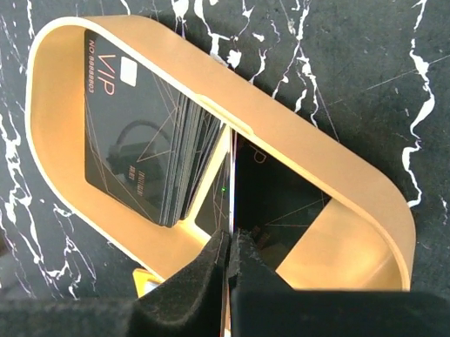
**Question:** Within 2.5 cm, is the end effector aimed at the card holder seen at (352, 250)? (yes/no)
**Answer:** no

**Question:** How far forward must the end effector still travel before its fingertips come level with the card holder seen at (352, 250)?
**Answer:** 1 cm

